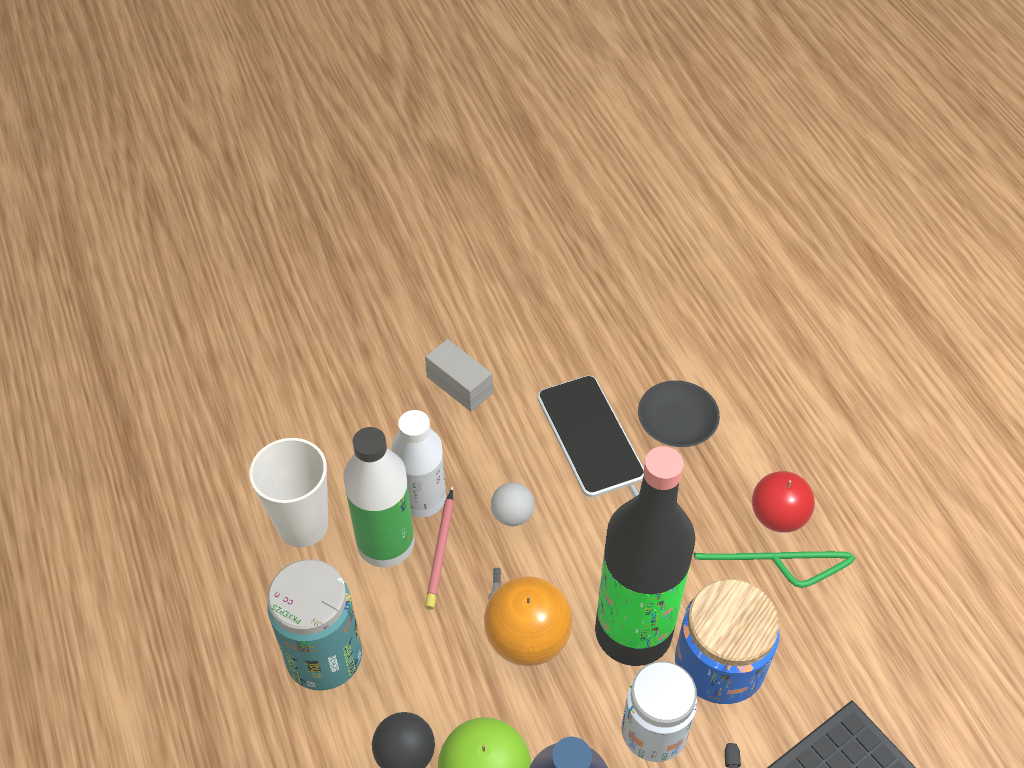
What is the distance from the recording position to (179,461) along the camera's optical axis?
133.8cm

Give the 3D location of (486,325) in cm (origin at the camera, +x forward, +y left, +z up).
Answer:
(145.0, 3.0, 6.8)

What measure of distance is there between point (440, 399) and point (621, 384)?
0.666 ft

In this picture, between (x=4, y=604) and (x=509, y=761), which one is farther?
(x=4, y=604)

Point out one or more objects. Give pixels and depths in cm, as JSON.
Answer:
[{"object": "bowl", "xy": [678, 413], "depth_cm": 137.1}]

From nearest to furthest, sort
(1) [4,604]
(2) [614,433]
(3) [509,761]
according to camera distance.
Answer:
(3) [509,761] → (1) [4,604] → (2) [614,433]

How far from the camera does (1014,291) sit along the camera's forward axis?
4.862 ft

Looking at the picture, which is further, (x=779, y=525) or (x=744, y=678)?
(x=779, y=525)

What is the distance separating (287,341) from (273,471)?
0.767ft

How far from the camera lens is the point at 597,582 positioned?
1.253 meters

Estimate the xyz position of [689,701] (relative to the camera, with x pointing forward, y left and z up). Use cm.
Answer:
(107.8, -15.3, -27.4)

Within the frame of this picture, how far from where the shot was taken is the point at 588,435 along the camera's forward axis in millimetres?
1349

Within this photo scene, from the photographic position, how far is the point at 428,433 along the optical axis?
3.958 feet

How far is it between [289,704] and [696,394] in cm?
54.4

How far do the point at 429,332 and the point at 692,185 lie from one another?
403mm

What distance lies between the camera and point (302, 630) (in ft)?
3.546

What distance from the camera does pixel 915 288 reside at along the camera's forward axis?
148.5cm

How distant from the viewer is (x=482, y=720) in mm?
1102
